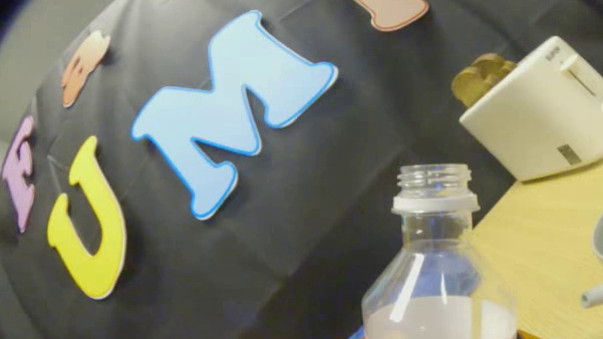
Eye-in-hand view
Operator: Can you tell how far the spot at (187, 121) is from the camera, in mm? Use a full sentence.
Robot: Along the camera's viewing axis, the spot at (187, 121) is 611 mm out.
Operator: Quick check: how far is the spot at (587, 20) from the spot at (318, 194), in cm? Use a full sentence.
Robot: Going straight from the spot at (587, 20) to the spot at (318, 194) covers 64.8 cm.
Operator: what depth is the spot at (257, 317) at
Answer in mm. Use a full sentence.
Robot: The z-distance from the camera to the spot at (257, 317) is 534 mm.
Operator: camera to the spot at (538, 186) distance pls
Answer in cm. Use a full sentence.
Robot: The distance from the camera to the spot at (538, 186) is 39.6 cm.
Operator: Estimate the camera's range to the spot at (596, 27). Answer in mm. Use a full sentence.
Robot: The spot at (596, 27) is at a depth of 368 mm.
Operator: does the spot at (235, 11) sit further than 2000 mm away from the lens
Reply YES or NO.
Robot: NO.
